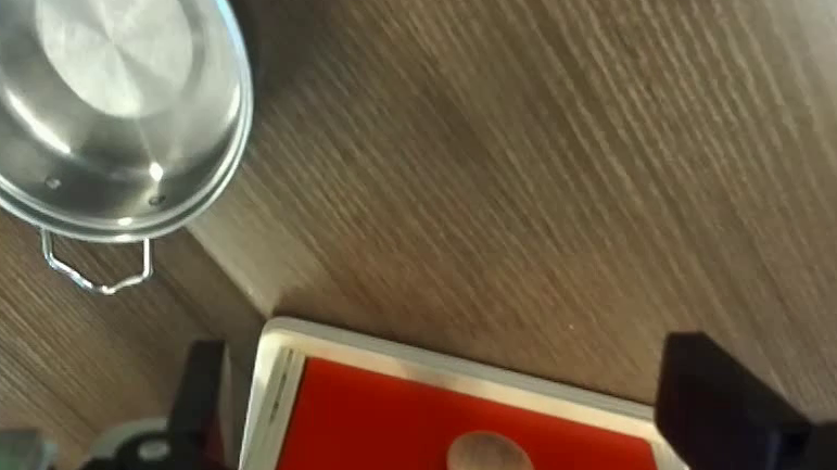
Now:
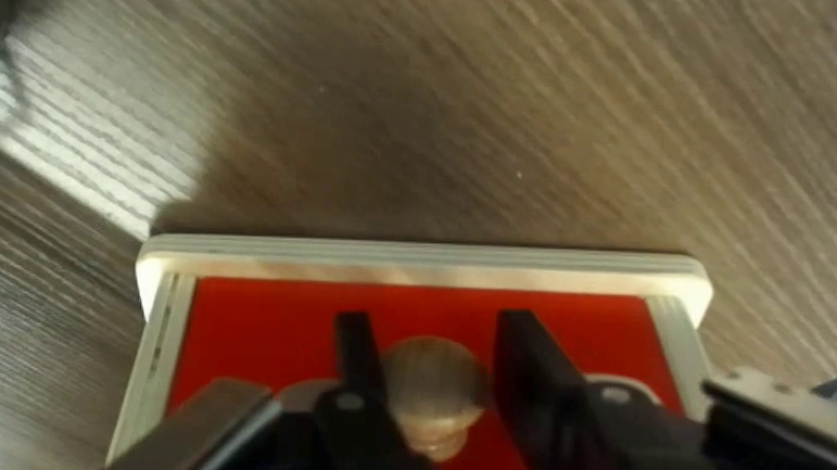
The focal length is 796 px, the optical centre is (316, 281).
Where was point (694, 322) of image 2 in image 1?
[685, 469]
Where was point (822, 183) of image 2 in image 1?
[795, 380]
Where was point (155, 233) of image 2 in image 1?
[278, 313]
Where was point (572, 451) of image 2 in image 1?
on the gripper
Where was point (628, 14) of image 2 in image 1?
[673, 230]
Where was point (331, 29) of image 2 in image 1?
[461, 196]
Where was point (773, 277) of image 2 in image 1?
hidden
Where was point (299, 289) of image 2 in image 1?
[386, 379]
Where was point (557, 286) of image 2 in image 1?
[585, 418]
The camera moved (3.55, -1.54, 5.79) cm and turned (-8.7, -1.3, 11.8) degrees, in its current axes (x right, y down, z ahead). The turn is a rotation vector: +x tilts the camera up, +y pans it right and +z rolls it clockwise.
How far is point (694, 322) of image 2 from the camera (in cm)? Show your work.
In image 1: (685, 469)
Lens distortion: small
Corrected for the turn = (685, 469) rotated by (8.7, 1.3, -11.8) degrees = (719, 267)
Parallax in y = 267 − 322 = -55 px
Pixels from centre = 267 − 281 = -14 px
Depth = (focal length × move down − pixels from centre × move ahead) / parallax = (796 × (-1.54) − (-14) × 5.79) / (-55) = (-1225.84 − (-81.06)) / (-55) = -1144.78 / (-55) = 20.8 cm
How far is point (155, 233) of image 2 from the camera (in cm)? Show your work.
In image 1: (278, 313)
Lens distortion: small
Corrected for the turn = (278, 313) rotated by (8.7, 1.3, -11.8) degrees = (291, 198)
Parallax in x = 291 − 155 = 136 px
Pixels from centre = 291 − 316 = -25 px
Depth = (focal length × move right − pixels from centre × move ahead) / parallax = (796 × 3.55 − (-25) × 5.79) / 136 = (2825.8 − (-144.75)) / 136 = 2970.55 / 136 = 21.8 cm
